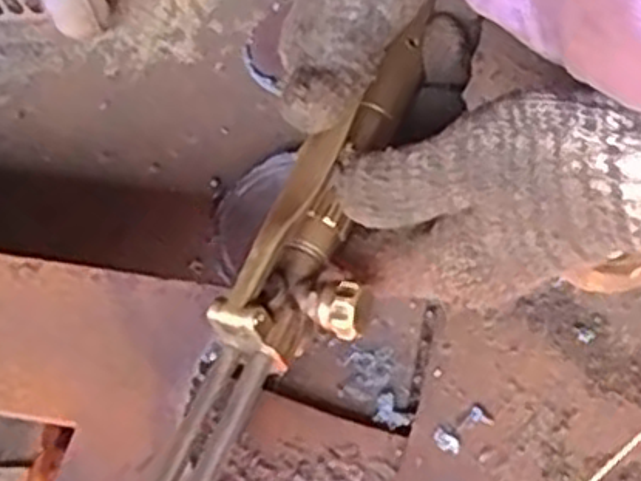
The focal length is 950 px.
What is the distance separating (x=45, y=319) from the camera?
18.13 inches

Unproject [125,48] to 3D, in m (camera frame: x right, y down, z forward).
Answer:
(-0.126, -0.126, 0.630)

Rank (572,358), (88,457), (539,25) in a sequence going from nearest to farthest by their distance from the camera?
1. (539,25)
2. (88,457)
3. (572,358)

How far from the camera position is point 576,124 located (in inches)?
12.83

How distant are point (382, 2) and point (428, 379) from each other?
0.206 metres

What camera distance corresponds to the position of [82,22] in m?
0.608

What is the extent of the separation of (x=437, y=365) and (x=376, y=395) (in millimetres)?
35

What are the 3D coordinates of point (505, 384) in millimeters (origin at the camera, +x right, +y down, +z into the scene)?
(95, 72, 487)

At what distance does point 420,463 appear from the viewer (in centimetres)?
47.7

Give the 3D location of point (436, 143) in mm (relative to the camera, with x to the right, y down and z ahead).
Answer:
(43, -36, 346)

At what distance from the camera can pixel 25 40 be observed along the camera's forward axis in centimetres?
62.9

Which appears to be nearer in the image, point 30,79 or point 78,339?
point 78,339

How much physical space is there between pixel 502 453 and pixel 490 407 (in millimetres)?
23

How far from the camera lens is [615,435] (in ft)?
1.525

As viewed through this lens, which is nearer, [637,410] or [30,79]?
[637,410]

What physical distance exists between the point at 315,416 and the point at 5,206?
219mm

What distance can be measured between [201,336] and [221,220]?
11.7cm

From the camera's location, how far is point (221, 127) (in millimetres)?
595

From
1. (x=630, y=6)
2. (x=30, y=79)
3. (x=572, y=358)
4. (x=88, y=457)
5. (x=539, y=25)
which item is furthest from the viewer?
(x=30, y=79)

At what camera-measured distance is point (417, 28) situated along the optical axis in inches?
16.62

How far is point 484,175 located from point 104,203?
0.989ft

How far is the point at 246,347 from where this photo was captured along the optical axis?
0.359 metres

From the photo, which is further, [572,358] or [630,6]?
[572,358]
